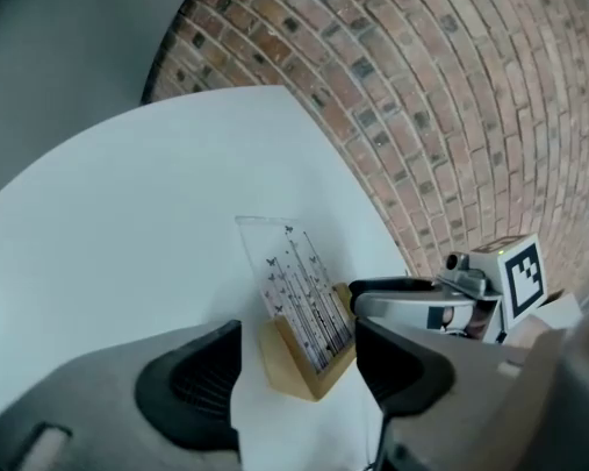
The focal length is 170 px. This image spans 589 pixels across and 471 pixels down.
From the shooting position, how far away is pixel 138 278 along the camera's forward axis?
0.264 ft

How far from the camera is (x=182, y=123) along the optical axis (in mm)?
132

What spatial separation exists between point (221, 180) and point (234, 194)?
0.056 ft

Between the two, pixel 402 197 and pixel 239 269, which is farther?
pixel 402 197

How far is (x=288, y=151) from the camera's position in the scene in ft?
0.824

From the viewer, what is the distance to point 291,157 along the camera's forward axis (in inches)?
9.88

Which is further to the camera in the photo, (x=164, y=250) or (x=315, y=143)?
(x=315, y=143)

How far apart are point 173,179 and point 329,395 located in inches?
9.68

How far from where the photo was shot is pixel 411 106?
0.309 m

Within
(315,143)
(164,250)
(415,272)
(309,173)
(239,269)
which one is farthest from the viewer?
(415,272)

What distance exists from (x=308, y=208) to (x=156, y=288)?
192mm

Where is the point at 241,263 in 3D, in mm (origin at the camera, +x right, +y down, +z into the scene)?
(-42, 22, 135)

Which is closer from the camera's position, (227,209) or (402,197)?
(227,209)

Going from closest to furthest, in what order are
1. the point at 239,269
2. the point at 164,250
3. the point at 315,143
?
1. the point at 164,250
2. the point at 239,269
3. the point at 315,143

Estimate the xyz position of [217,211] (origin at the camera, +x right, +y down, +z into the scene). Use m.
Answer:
(-0.062, -0.020, 0.135)

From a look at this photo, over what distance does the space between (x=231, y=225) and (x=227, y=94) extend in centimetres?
19.0

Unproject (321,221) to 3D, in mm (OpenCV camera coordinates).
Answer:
(38, -20, 248)

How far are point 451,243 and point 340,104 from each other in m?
0.629

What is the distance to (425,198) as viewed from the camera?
45.8 cm

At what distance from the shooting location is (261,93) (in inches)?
10.30

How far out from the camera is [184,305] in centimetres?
9.5

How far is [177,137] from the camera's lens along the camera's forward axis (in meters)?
0.125

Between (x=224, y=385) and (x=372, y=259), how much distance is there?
0.355 metres
